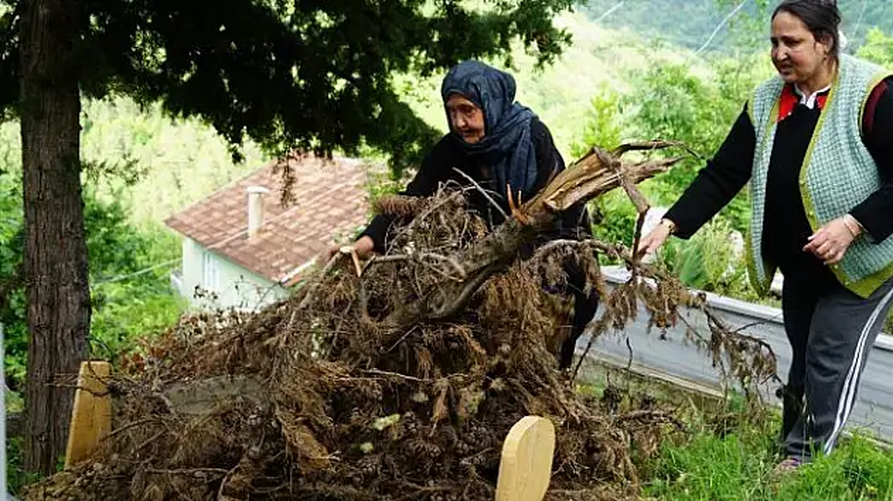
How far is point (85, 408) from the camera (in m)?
3.43
